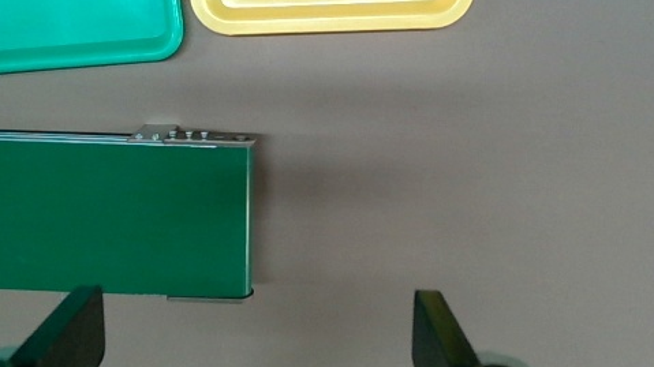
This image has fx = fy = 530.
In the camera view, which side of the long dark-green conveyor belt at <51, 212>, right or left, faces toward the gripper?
right
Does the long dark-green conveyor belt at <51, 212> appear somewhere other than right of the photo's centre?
yes
